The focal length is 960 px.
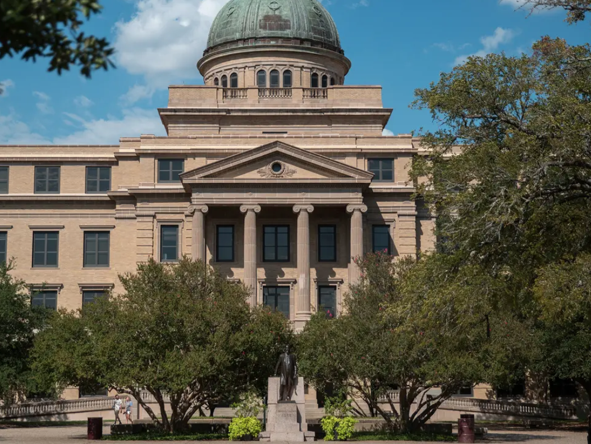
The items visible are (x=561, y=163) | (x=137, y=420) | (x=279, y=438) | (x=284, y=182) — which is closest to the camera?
(x=561, y=163)

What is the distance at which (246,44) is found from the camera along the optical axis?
260 ft

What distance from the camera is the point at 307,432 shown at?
35.6 meters

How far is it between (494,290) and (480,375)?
14092mm

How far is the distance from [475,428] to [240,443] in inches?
406

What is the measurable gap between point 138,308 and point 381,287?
10163 mm

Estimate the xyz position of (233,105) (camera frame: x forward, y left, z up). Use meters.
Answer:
(71.01, 4.63, 8.61)

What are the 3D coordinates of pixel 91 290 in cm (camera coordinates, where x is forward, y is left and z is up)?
(6712, 1435, -479)

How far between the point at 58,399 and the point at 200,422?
14.9 m

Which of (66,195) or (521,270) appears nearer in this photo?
(521,270)

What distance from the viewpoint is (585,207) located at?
24210 mm

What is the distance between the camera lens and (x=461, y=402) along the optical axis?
56874 millimetres

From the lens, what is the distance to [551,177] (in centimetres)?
2311

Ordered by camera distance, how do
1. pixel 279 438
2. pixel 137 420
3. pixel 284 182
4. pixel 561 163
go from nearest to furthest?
pixel 561 163 < pixel 279 438 < pixel 137 420 < pixel 284 182

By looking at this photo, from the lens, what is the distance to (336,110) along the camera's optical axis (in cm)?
7078

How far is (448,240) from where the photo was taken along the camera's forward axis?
24182 millimetres

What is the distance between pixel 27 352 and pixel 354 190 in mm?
23027

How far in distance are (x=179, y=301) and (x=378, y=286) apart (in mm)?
8516

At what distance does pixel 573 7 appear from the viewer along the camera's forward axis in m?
19.9

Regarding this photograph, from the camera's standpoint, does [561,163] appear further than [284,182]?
No

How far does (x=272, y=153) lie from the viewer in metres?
62.3

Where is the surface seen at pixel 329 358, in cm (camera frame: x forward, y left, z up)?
(3755, -131, -533)

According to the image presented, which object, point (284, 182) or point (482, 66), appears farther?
point (284, 182)
